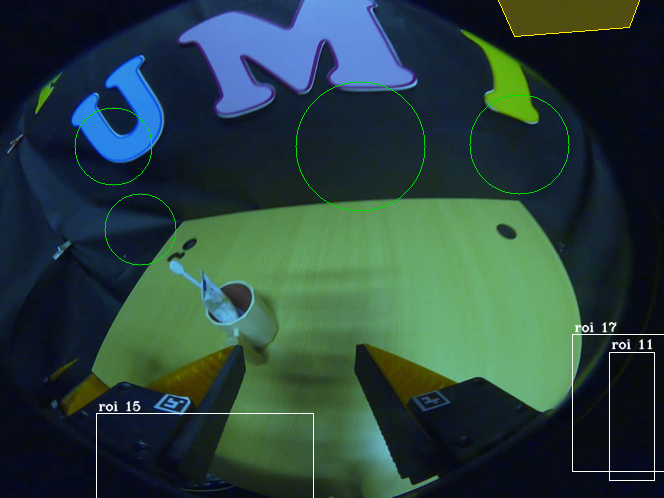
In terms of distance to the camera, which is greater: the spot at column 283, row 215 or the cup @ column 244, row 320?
spot at column 283, row 215
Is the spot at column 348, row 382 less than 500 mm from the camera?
Yes.
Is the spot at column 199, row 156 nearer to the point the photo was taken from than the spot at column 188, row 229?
Yes.
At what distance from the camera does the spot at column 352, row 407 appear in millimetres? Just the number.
229
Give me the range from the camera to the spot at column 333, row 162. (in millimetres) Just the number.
442
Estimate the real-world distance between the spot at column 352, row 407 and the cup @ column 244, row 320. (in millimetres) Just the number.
203
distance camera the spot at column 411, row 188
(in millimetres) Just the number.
497
